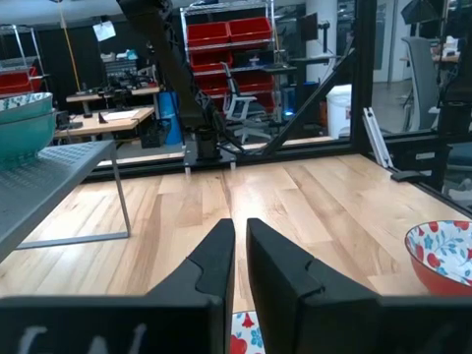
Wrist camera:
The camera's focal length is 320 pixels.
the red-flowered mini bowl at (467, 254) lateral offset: right 264mm
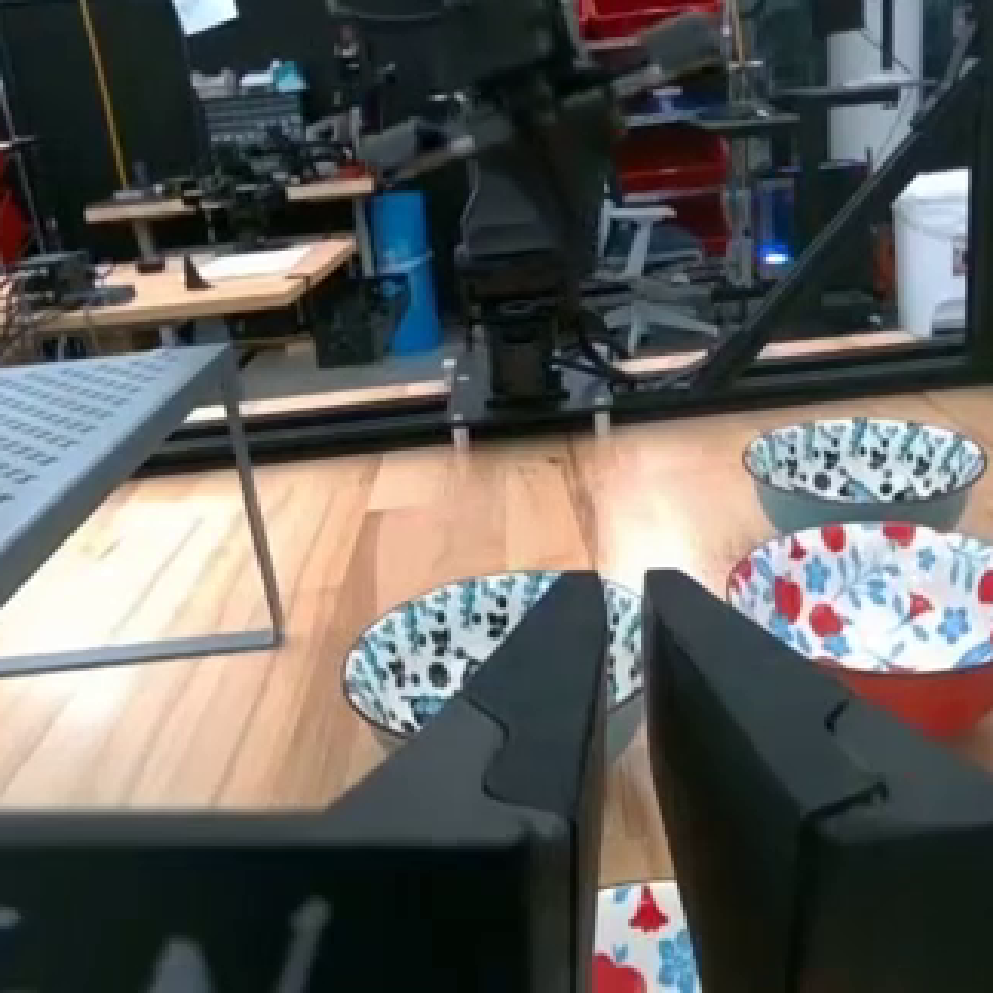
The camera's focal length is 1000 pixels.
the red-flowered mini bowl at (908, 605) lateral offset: right 148mm
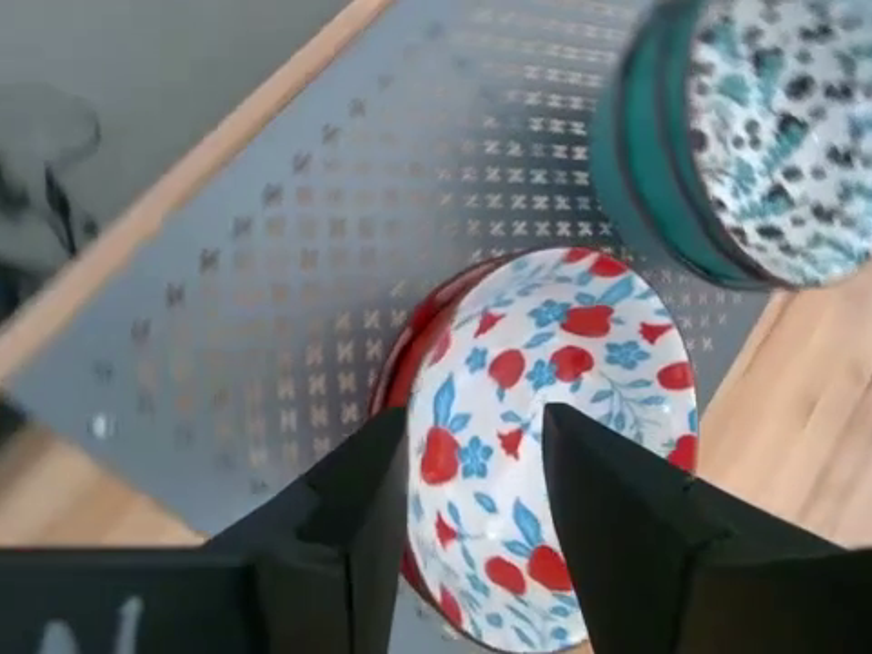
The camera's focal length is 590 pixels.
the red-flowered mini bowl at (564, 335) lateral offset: right 39mm
